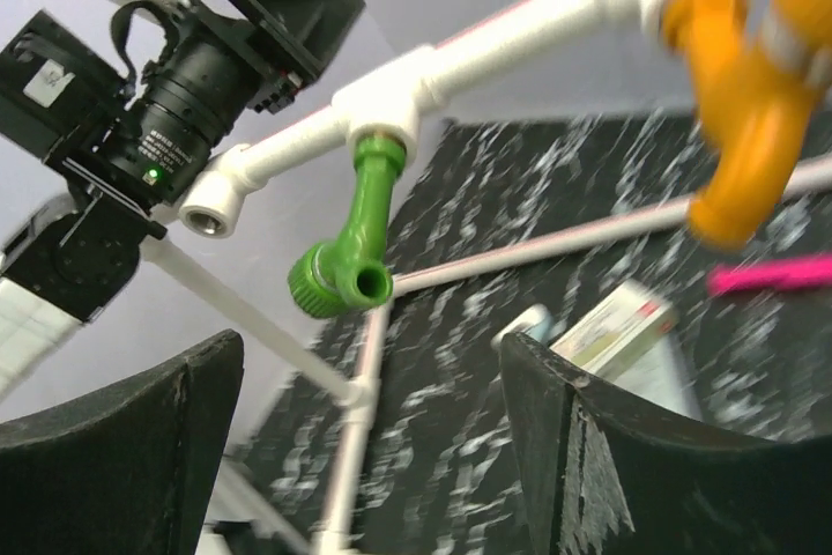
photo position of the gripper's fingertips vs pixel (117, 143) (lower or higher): lower
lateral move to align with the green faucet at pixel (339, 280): left 17 mm
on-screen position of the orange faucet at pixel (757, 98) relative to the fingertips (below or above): above
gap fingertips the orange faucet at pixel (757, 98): 132 mm
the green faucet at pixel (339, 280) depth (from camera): 222 mm
